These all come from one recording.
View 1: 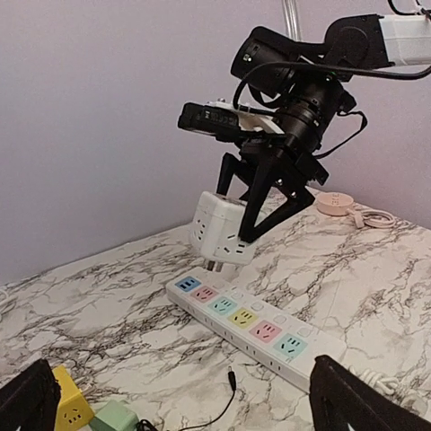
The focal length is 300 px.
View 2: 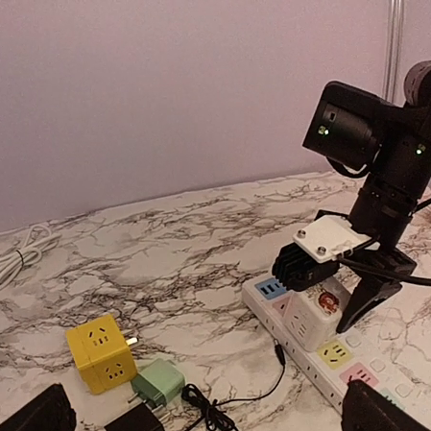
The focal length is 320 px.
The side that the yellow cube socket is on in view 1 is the left.
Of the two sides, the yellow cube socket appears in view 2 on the left.
